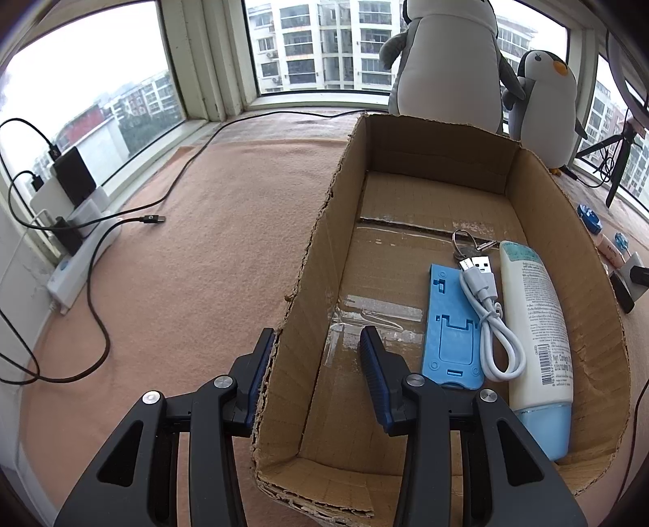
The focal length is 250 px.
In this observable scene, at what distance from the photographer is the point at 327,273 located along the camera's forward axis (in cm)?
12.3

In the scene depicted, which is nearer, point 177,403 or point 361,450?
point 177,403

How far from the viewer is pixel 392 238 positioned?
0.174m

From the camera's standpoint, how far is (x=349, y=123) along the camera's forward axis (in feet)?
1.120

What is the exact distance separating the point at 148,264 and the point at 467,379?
0.250 metres

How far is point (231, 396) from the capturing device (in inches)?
2.75

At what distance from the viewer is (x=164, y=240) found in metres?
0.202

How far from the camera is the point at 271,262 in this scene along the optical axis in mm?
175

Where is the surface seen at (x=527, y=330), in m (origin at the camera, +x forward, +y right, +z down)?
(0.094, 0.107, 0.031)

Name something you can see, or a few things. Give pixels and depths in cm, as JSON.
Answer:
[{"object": "cardboard box", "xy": [406, 195], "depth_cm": 20.3}]

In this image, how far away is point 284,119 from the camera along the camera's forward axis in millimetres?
374

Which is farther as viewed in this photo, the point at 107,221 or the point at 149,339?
the point at 107,221

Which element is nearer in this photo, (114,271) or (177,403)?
(177,403)

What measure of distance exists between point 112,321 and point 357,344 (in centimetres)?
19.3

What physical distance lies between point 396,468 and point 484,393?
61mm

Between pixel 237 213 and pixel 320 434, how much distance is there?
187 mm

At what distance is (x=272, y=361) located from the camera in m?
0.068

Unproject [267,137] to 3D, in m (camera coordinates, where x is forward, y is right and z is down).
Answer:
(0.326, -0.077, -0.196)
